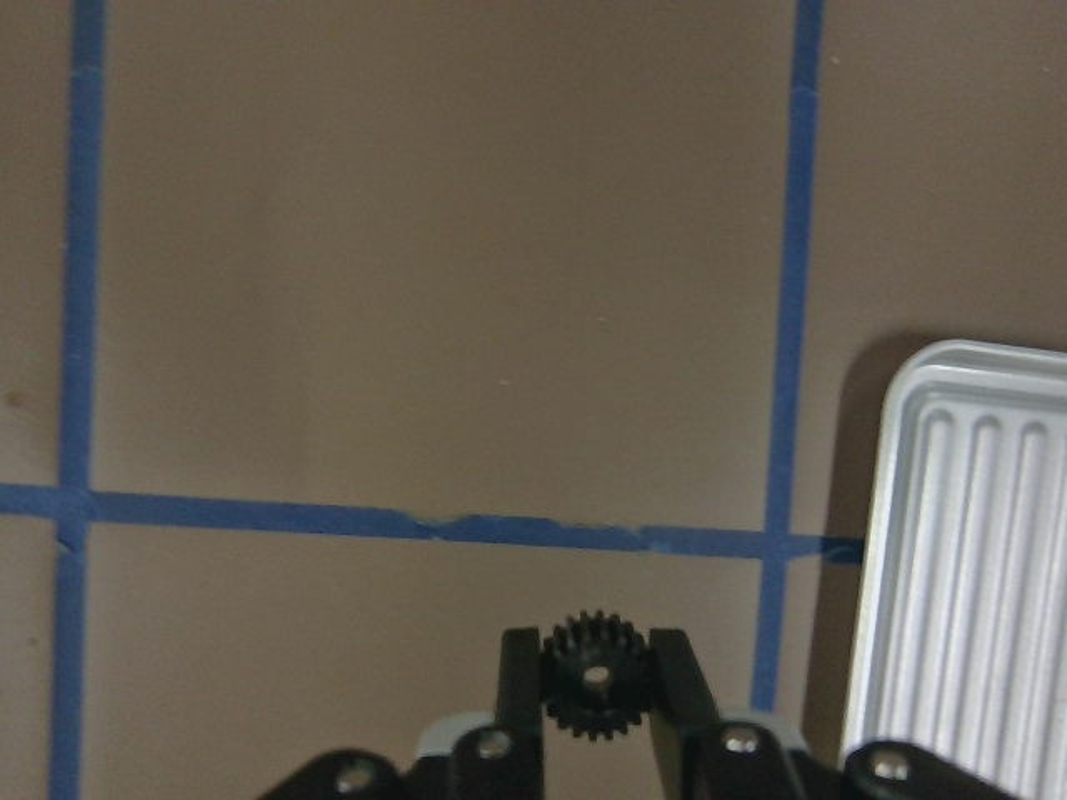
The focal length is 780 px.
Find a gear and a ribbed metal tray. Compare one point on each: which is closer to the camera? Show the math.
Gear: at (594, 657), depth ≈ 15.2 cm
Ribbed metal tray: at (961, 642), depth ≈ 29.3 cm
Depths: 15.2 < 29.3
Closer: gear
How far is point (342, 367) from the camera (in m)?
0.258
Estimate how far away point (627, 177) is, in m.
0.266
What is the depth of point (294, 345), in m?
0.256
